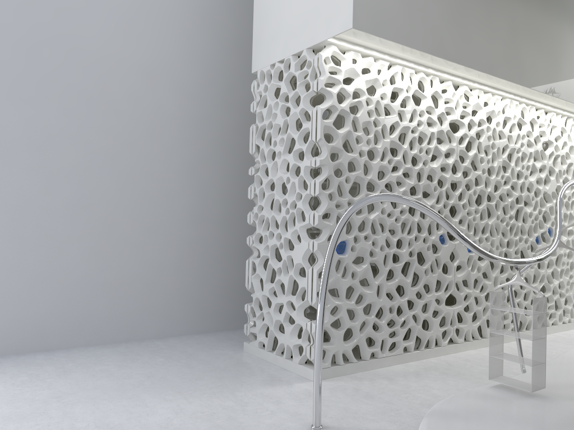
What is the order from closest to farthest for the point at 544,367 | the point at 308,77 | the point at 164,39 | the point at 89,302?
1. the point at 544,367
2. the point at 308,77
3. the point at 89,302
4. the point at 164,39

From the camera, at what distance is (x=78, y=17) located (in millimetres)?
5485

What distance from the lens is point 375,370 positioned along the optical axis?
4.89m

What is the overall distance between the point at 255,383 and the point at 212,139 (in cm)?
327

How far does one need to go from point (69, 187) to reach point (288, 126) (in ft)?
8.25

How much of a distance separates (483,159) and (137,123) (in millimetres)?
4177

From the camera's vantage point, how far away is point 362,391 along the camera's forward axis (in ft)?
14.0

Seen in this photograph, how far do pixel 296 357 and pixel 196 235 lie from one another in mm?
2264

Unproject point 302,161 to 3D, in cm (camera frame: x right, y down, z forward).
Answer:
(15, -52, 482)

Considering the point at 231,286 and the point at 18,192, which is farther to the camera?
the point at 231,286

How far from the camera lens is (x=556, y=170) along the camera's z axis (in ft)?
23.1

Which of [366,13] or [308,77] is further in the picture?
[308,77]

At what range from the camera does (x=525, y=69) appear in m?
5.82

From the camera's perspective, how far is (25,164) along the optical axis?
5.18 metres

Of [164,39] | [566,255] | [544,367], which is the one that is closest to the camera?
[544,367]

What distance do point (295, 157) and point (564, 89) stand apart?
12.8ft

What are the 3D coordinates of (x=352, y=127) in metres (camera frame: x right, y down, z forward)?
(0.65, -0.87, 4.92)

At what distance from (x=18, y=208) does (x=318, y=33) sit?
3.51m

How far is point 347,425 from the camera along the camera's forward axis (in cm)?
352

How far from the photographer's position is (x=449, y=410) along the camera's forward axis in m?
3.47

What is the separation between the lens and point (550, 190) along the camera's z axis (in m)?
6.92

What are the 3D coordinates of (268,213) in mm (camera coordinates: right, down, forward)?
(-192, -21, 5230)

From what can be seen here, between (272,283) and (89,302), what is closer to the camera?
(272,283)
